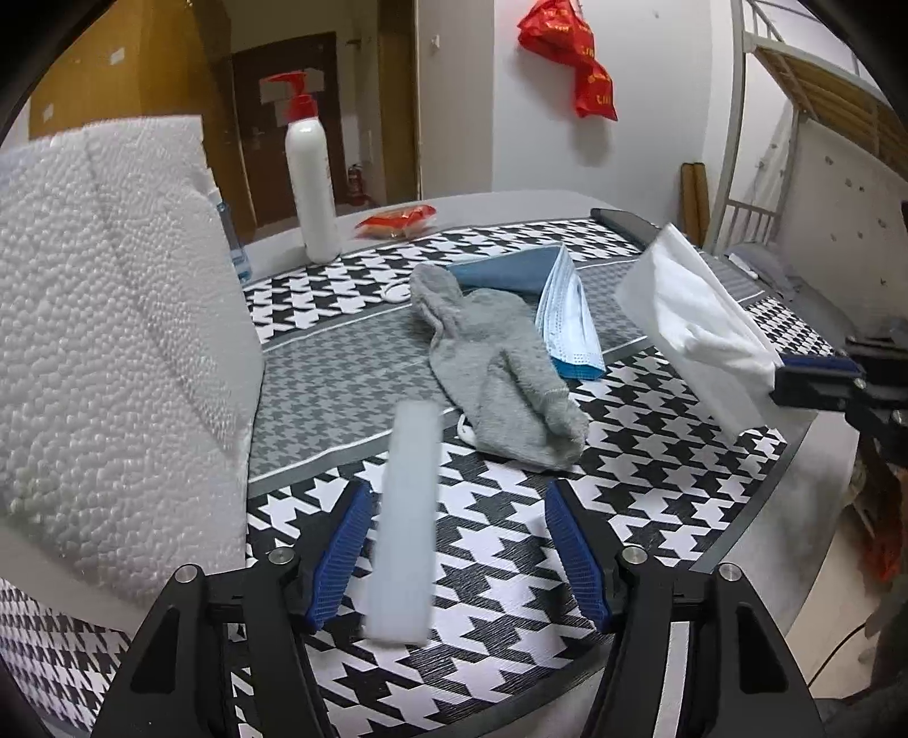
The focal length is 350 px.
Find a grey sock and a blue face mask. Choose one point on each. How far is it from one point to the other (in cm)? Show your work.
Grey sock: pixel (500, 374), depth ≈ 16.6 cm
Blue face mask: pixel (567, 317), depth ≈ 19.8 cm
Offset in the image plane ≈ 5.8 cm
Depth offset = 19.8 - 16.6 = 3.2 cm
Straight-line distance = √(offset in the image plane² + depth offset²) = √(5.8² + 3.2²) = 6.6 cm
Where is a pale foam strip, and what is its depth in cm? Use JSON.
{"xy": [406, 521], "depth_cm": 12.9}
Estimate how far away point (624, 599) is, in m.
0.06
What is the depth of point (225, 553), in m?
0.10
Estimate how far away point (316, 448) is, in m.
0.16
